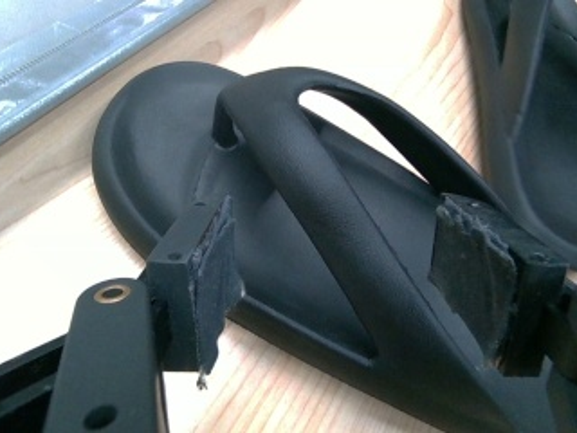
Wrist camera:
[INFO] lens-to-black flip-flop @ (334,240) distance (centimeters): 15
